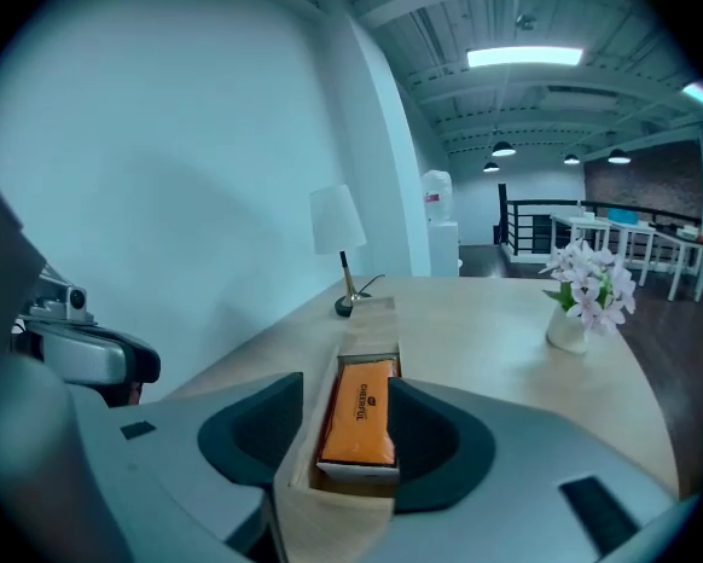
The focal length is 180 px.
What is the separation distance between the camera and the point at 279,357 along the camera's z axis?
439 millimetres

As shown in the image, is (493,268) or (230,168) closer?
(230,168)

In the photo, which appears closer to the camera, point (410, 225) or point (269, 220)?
point (269, 220)

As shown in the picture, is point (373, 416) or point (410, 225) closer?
point (373, 416)

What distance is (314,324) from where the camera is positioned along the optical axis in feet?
1.858

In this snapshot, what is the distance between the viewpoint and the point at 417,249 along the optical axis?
3.889 feet

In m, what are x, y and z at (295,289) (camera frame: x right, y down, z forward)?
(-0.224, 0.031, 0.708)

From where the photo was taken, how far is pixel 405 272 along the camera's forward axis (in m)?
1.121

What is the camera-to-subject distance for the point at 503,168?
354.7 centimetres

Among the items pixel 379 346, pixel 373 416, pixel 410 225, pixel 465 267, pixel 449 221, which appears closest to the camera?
pixel 373 416

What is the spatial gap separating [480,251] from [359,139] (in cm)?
355.3

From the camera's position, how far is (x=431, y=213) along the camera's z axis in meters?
1.511

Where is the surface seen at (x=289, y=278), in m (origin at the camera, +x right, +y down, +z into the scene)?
(-0.241, -0.013, 0.686)

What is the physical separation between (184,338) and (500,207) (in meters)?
4.541

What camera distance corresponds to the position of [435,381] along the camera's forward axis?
0.921ft

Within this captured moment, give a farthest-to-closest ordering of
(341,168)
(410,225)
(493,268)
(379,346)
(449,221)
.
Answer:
1. (493,268)
2. (449,221)
3. (410,225)
4. (341,168)
5. (379,346)

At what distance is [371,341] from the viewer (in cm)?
31.8

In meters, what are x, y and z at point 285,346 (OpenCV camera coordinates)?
(-0.187, 0.183, 0.483)

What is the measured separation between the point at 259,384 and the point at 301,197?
0.773m

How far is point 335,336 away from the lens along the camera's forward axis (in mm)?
481

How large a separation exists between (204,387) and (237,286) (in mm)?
309

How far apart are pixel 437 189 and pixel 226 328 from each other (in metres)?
1.726

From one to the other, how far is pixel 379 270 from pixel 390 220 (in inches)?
12.90
